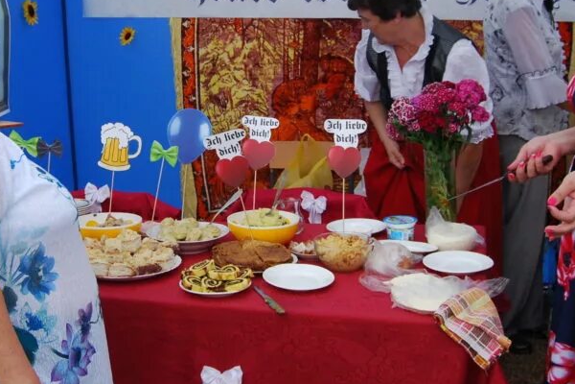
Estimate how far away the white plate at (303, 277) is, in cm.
227.9
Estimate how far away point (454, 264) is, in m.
2.354
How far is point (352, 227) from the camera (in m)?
2.766
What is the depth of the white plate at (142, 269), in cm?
238.3
